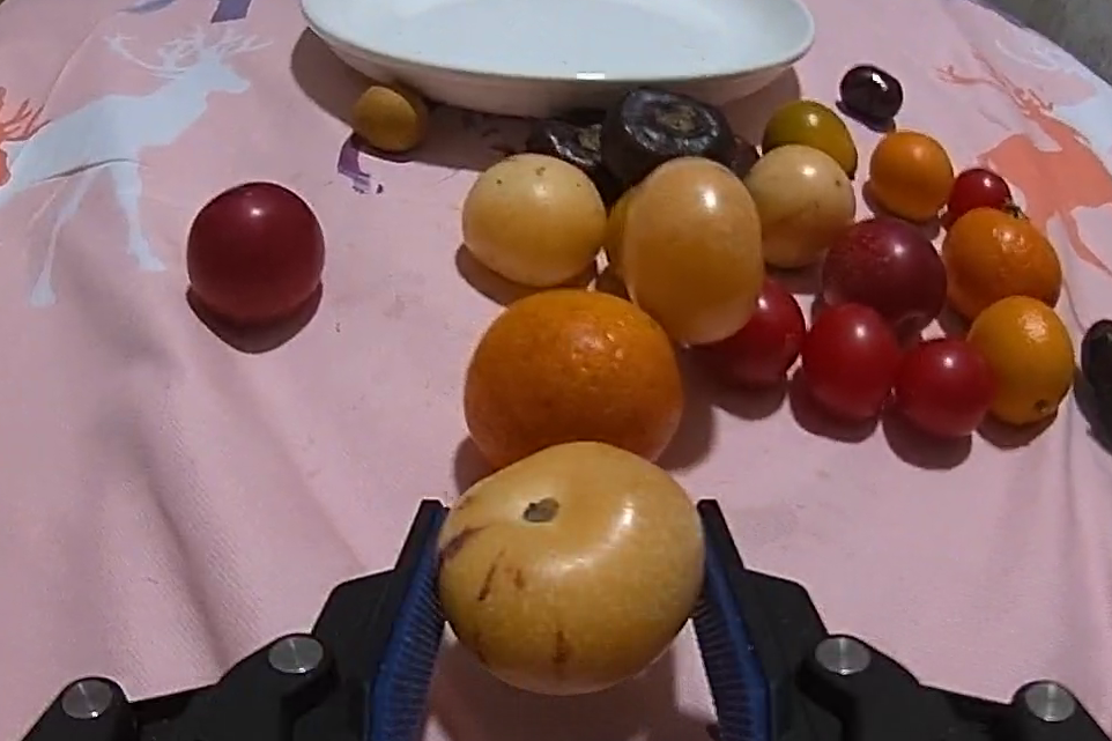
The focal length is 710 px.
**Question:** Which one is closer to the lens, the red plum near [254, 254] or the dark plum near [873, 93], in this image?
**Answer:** the red plum

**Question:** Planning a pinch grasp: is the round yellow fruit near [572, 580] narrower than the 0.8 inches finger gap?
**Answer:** no

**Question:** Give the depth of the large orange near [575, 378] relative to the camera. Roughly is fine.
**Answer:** 14 centimetres

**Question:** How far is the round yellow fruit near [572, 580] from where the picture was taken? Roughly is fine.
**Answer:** 9 centimetres

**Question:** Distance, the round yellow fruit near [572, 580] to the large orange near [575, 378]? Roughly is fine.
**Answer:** 5 centimetres

